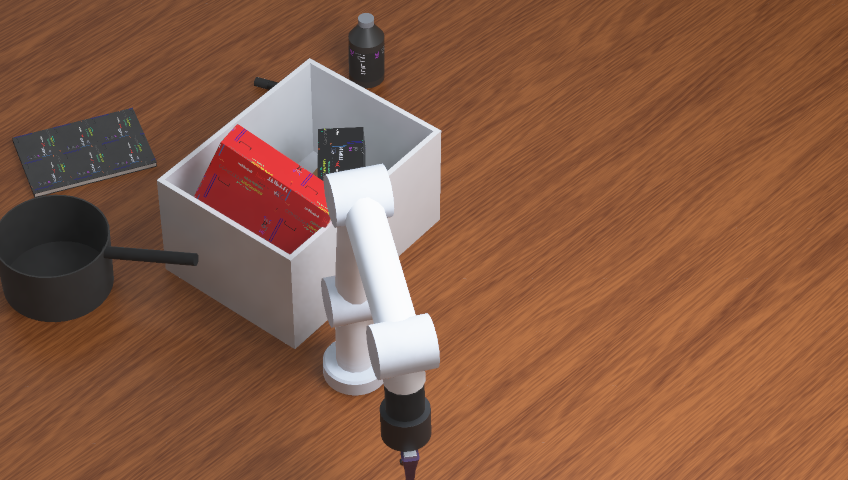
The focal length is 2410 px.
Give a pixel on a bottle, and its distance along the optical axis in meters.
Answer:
(366, 53), 4.524 meters

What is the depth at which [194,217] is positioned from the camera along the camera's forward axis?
408.8cm

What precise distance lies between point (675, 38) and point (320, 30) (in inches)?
27.21

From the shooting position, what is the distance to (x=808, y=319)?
164.67 inches

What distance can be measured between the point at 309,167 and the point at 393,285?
34.12 inches

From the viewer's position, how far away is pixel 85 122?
450.0 centimetres

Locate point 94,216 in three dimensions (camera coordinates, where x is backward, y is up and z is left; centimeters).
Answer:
(-421.8, 4.1, 57.6)

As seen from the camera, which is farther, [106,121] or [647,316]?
[106,121]

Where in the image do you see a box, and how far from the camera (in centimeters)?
(264, 191), 403.3 centimeters

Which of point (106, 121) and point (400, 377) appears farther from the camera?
point (106, 121)

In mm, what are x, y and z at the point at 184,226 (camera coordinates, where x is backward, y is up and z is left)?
(-4127, 23, 410)

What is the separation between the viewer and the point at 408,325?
3559 mm

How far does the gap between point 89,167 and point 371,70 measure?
0.564 m

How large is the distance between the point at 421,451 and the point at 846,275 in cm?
85.1

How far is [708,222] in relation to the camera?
434.5 cm

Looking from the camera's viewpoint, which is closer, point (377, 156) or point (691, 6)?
point (377, 156)

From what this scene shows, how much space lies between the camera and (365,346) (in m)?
4.005

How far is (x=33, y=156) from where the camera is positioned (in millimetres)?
4436

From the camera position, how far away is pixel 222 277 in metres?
4.144
